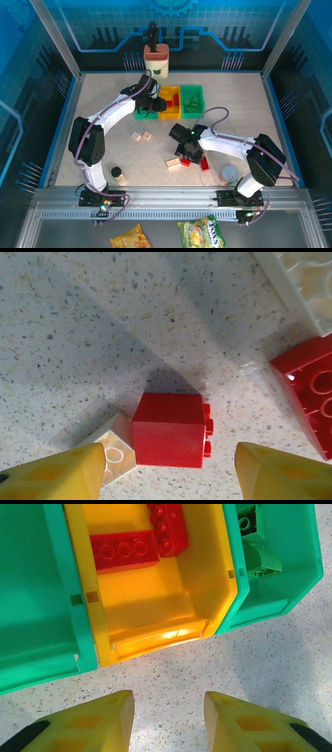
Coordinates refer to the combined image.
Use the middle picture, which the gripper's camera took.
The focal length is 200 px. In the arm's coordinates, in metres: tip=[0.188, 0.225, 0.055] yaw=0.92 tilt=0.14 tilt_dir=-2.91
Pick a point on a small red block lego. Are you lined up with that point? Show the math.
Small red block lego: at (168, 430)
Where the gripper would land: (172, 433)
Offset right in the picture ≈ -0.001 m
Offset up in the picture ≈ 0.002 m
Picture right, in the arm's axes = (cos(yaw), sin(yaw)) = (cos(0.92), sin(0.92)) = (0.606, 0.796)
Picture up, in the arm's axes = (-sin(yaw), cos(yaw)) = (-0.796, 0.606)
Move = offset right × picture right + offset up × picture up = -0.001 × (0.606, 0.796) + 0.002 × (-0.796, 0.606) = (-0.002, 0.000) m
Goal = tip + move = (0.188, 0.225) + (-0.002, 0.000) = (0.186, 0.225) m
Length of the move = √((-0.002)² + 0.000²) = 0.002 m
Lined up (within 0.02 m)? 0.002 < 0.02, so yes
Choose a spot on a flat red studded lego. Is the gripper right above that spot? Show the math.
Flat red studded lego: at (311, 396)
Where the gripper would land: (172, 433)
Offset right in the picture ≈ 0.072 m
Offset up in the picture ≈ 0.018 m
Picture right, in the arm's axes = (cos(yaw), sin(yaw)) = (cos(0.92), sin(0.92)) = (0.606, 0.796)
Picture up, in the arm's axes = (-sin(yaw), cos(yaw)) = (-0.796, 0.606)
Move = offset right × picture right + offset up × picture up = 0.072 × (0.606, 0.796) + 0.018 × (-0.796, 0.606) = (0.029, 0.068) m
Goal = tip + move = (0.188, 0.225) + (0.029, 0.068) = (0.217, 0.293) m
Length of the move = √(0.029² + 0.068²) = 0.074 m
Lined up (within 0.02 m)? 0.074 ≥ 0.02, so no
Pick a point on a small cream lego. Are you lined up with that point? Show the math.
Small cream lego: at (114, 451)
Where the gripper would land: (172, 433)
Offset right in the picture ≈ -0.037 m
Offset up in the picture ≈ -0.023 m
Picture right, in the arm's axes = (cos(yaw), sin(yaw)) = (cos(0.92), sin(0.92)) = (0.606, 0.796)
Picture up, in the arm's axes = (-sin(yaw), cos(yaw)) = (-0.796, 0.606)
Move = offset right × picture right + offset up × picture up = -0.037 × (0.606, 0.796) + (-0.023) × (-0.796, 0.606) = (-0.004, -0.043) m
Goal = tip + move = (0.188, 0.225) + (-0.004, -0.043) = (0.184, 0.182) m
Length of the move = √((-0.004)² + (-0.043)²) = 0.043 m
Lined up (within 0.02 m)? 0.043 ≥ 0.02, so no
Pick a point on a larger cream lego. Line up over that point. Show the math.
Larger cream lego: at (301, 288)
Where the gripper would land: (172, 433)
Offset right in the picture ≈ 0.054 m
Offset up in the picture ≈ 0.070 m
Picture right, in the arm's axes = (cos(yaw), sin(yaw)) = (cos(0.92), sin(0.92)) = (0.606, 0.796)
Picture up, in the arm's axes = (-sin(yaw), cos(yaw)) = (-0.796, 0.606)
Move = offset right × picture right + offset up × picture up = 0.054 × (0.606, 0.796) + 0.070 × (-0.796, 0.606) = (-0.023, 0.085) m
Goal = tip + move = (0.188, 0.225) + (-0.023, 0.085) = (0.165, 0.310) m
Length of the move = √((-0.023)² + 0.085²) = 0.088 m
Lined up before the move (within 0.02 m)? 0.088 ≥ 0.02, so no
